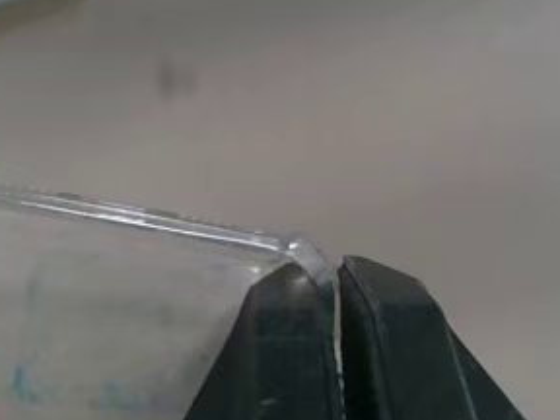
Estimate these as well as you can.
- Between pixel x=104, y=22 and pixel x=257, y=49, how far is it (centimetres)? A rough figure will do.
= 3
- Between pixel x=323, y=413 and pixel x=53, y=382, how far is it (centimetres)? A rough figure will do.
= 6
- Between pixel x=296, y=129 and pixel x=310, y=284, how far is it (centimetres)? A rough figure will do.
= 7
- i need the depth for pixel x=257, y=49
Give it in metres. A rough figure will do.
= 0.16
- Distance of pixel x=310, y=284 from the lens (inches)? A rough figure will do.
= 3
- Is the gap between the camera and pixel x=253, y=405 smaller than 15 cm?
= yes
